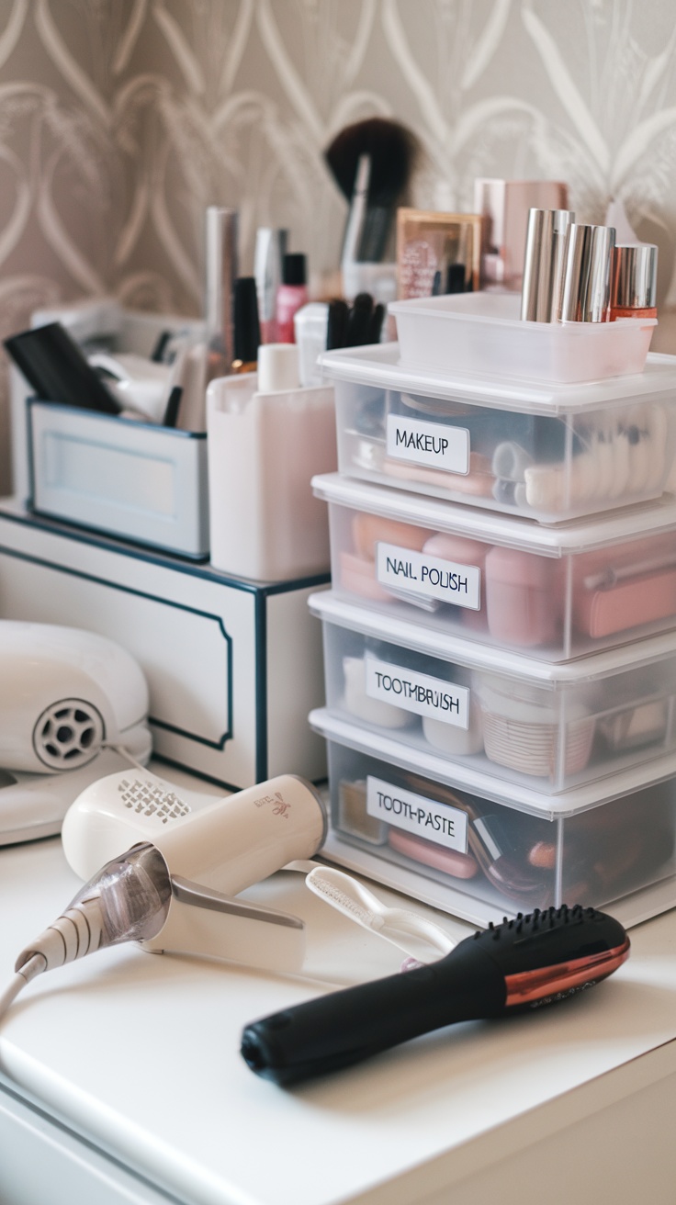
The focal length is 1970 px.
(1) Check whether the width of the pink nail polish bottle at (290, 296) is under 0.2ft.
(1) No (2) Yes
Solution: 2
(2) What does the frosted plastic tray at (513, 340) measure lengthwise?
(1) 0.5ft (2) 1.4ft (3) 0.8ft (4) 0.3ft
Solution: 1
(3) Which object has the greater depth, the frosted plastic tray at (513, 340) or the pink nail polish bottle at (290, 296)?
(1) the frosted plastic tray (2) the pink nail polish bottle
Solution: 2
